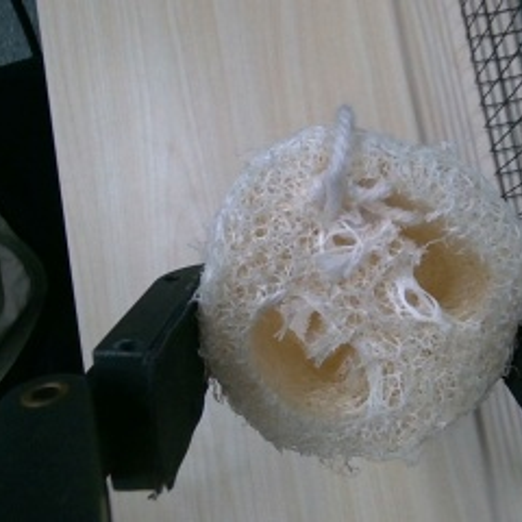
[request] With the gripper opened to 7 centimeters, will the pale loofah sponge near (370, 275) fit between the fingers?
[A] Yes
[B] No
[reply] A
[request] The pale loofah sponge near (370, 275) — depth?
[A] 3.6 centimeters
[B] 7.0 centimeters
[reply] B
